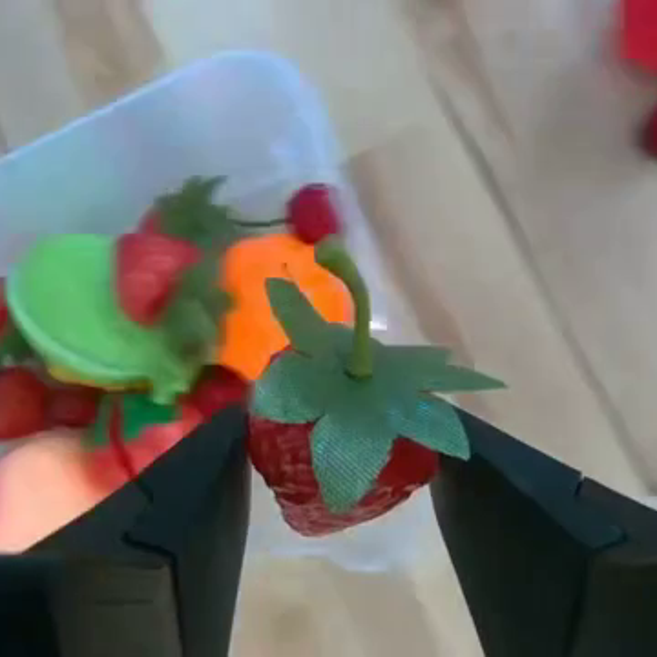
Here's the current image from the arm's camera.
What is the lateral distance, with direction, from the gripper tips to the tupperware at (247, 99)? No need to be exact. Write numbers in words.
Left three centimetres.
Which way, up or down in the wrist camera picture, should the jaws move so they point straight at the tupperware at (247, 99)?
Up.
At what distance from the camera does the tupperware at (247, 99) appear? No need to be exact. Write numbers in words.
Twenty-four centimetres.
